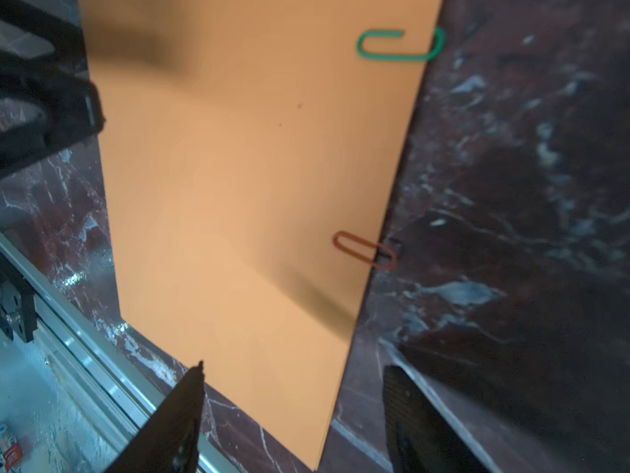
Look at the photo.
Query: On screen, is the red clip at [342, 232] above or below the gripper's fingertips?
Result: In the photo, the red clip at [342, 232] is above the gripper's fingertips.
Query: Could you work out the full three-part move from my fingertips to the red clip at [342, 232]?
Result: Should be 16 mm to the right, 36 mm up and 26 mm forward.
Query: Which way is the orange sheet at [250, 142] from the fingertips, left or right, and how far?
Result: It's 16 mm to the left.
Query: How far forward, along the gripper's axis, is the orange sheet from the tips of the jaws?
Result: 48 mm ahead.
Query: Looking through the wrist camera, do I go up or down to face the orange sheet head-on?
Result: Up, in the camera frame.
